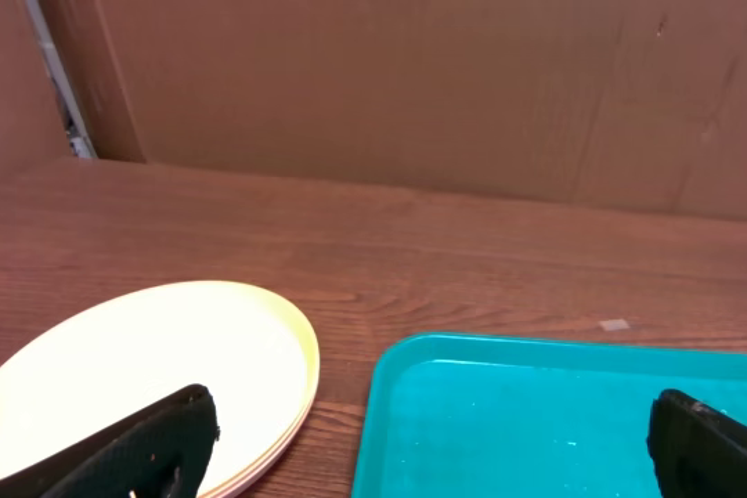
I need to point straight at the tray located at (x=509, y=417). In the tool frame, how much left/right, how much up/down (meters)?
right by 0.051, then down by 0.158
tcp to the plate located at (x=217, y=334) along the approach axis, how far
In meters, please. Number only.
0.200
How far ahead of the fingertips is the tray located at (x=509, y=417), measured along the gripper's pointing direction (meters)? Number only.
0.148
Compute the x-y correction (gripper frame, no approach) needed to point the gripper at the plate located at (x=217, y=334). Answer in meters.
left by 0.160, then down by 0.129
